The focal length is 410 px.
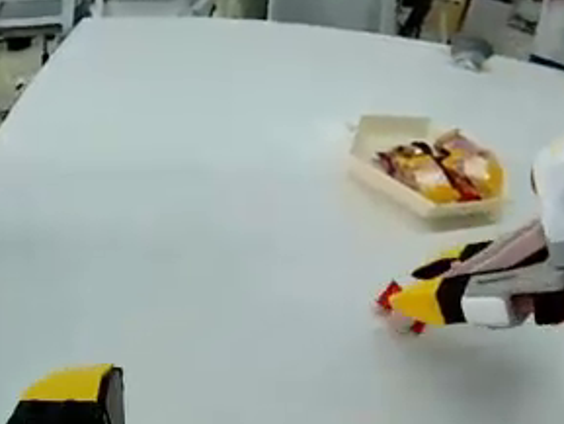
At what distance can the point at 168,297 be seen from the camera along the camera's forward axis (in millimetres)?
308

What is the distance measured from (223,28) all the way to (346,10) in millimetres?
460

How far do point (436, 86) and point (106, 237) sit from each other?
2.298ft

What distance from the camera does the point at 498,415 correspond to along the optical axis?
9.68 inches

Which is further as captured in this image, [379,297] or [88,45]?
[88,45]

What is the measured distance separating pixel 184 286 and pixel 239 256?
57 millimetres

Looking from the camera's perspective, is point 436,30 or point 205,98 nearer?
point 205,98

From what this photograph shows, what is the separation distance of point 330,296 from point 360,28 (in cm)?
110.2

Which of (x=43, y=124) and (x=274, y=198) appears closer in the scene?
(x=274, y=198)

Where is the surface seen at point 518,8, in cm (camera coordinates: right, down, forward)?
(297.5, -260.3, 421.9)

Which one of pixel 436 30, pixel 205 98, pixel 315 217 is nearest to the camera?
pixel 315 217

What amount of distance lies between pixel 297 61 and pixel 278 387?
0.653 meters

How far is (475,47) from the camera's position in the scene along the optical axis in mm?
938

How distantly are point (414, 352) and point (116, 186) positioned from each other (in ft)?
1.042

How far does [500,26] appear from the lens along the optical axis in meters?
4.200

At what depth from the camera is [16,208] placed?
35.2 centimetres

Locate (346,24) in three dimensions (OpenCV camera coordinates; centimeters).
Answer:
(18.7, -57.7, 117.4)

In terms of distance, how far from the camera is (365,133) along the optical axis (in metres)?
0.525

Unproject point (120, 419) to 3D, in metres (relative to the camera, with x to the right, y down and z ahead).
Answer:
(-0.047, 0.057, 0.099)

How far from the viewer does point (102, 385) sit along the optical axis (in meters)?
0.096

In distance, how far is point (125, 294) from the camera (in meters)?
0.303

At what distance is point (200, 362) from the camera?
26.8cm

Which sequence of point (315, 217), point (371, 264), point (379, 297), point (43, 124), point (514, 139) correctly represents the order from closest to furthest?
point (379, 297), point (371, 264), point (315, 217), point (43, 124), point (514, 139)
